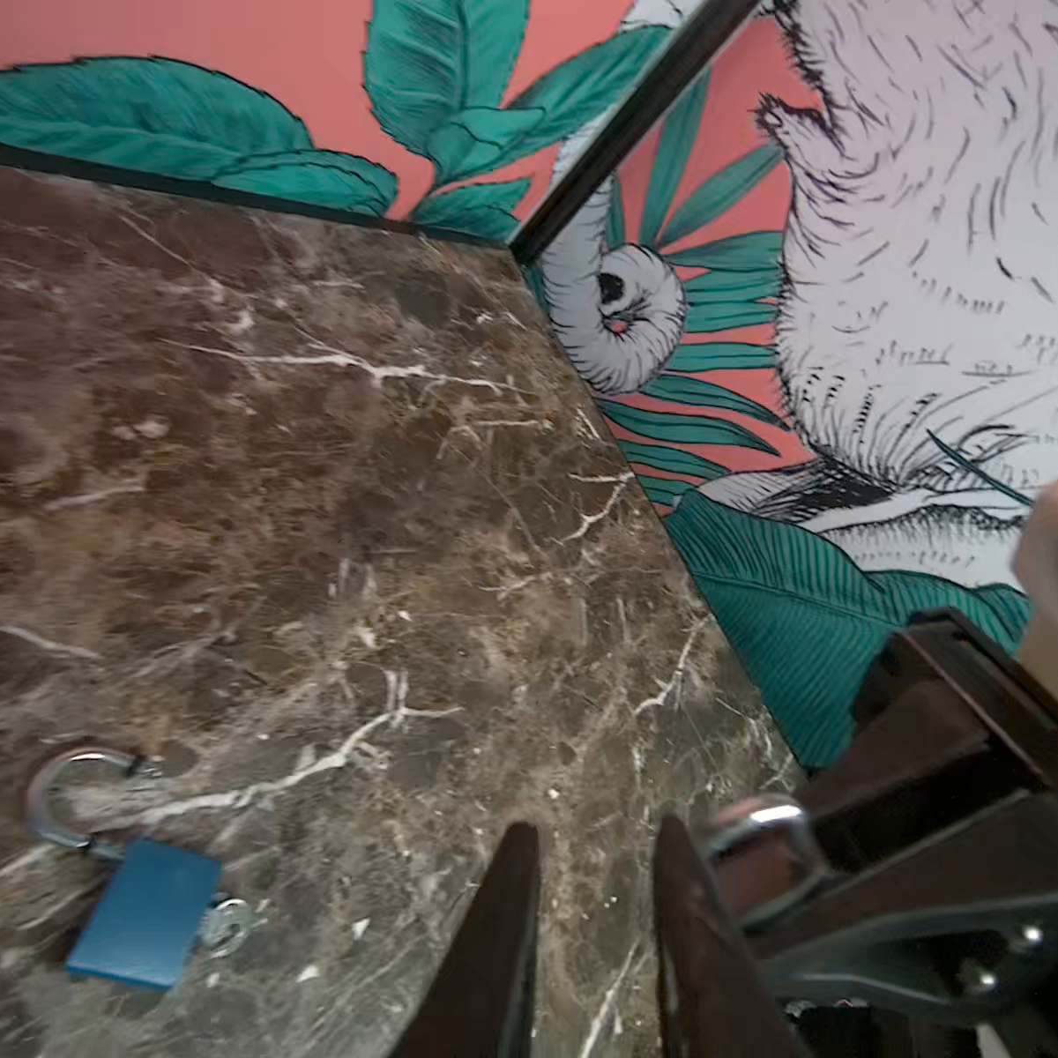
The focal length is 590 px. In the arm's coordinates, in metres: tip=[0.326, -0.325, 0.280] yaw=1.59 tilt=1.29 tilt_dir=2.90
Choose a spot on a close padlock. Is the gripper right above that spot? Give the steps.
Close padlock: at (161, 909)
Spot straight below the gripper: (148, 992)
Gap right in the picture: about -0.007 m, after correcting for the viewing angle (in raw pixels, the point is right of the landing spot)
Gap up in the picture: about 0.025 m
Picture right, in the arm's axes = (cos(yaw), sin(yaw)) = (cos(1.59), sin(1.59)) = (-0.019, 1.000)
Picture up, in the arm's axes = (-sin(yaw), cos(yaw)) = (-1.000, -0.019)
Move = gap right * picture right + gap up * picture up = -0.007 * (-0.019, 1.000) + 0.025 * (-1.000, -0.019) = (-0.025, -0.007) m
Target = tip + move = (0.326, -0.325) + (-0.025, -0.007) = (0.301, -0.332) m
Distance to move = sqrt((-0.025)^2 + (-0.007)^2) = 0.026 m
Lined up (within 0.02 m)? 0.026 >= 0.02, so no
